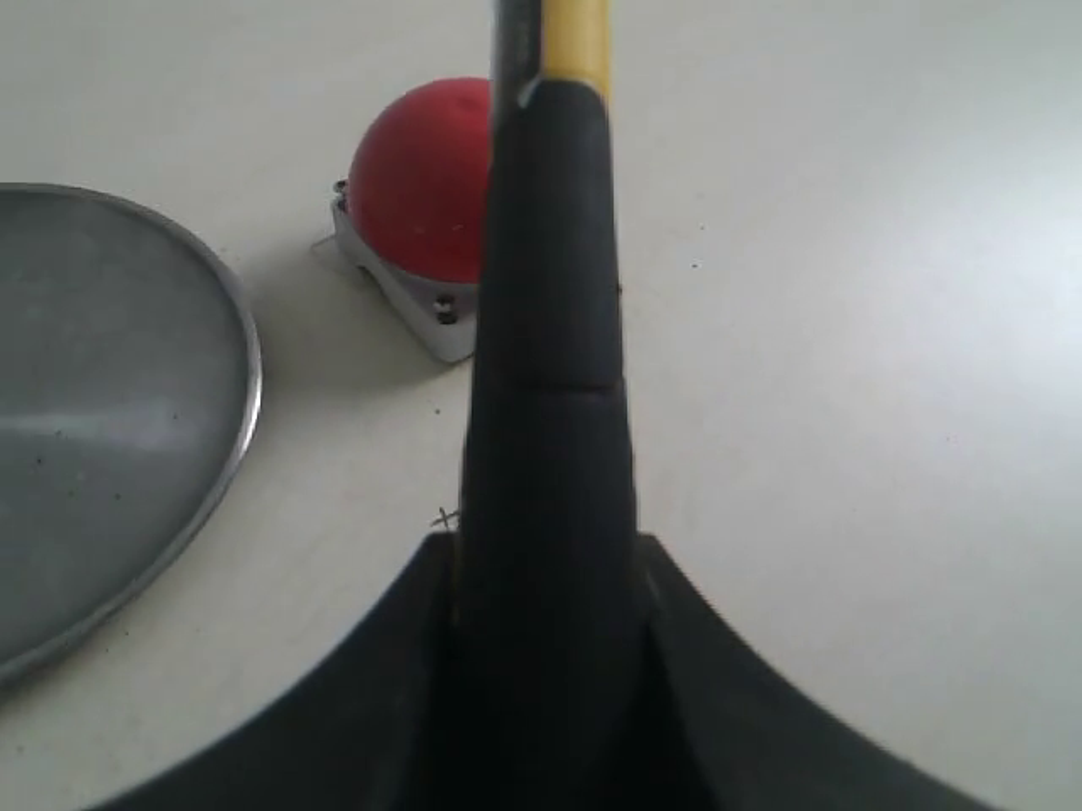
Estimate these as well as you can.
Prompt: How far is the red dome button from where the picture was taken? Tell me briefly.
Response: From the lens, the red dome button is about 0.295 meters away.

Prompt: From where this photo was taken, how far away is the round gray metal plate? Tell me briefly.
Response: From the lens, the round gray metal plate is about 0.306 meters away.

